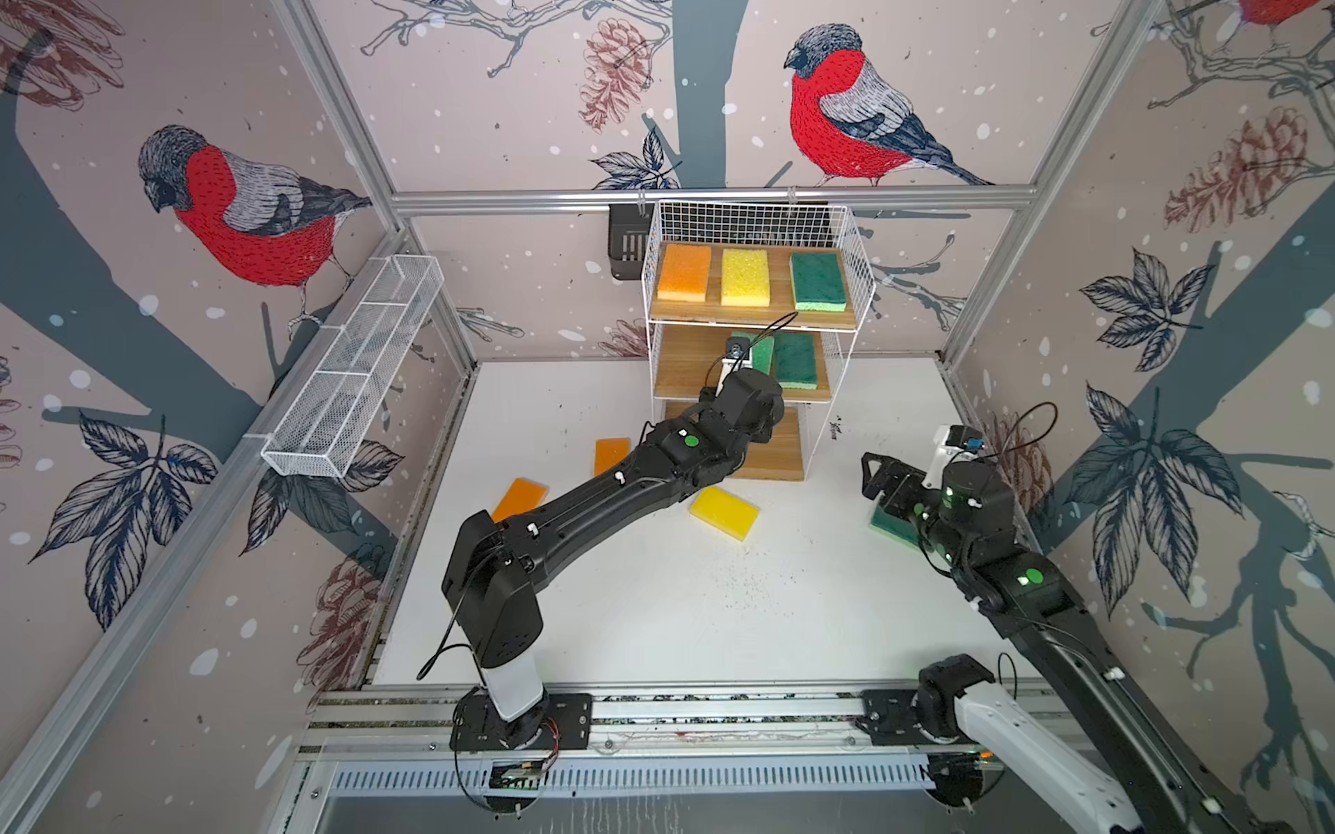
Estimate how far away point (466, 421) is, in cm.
112.8
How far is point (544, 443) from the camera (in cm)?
108.5
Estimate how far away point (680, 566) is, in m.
0.91
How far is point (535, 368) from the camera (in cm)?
122.7
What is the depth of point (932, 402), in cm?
114.4
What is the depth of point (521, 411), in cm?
113.7
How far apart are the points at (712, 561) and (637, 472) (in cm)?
46.2
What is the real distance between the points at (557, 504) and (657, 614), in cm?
45.1
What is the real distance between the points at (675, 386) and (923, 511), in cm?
41.6
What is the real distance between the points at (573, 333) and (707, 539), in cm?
59.6
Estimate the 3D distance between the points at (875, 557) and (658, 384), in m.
0.51
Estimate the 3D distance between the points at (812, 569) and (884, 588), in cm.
12.4
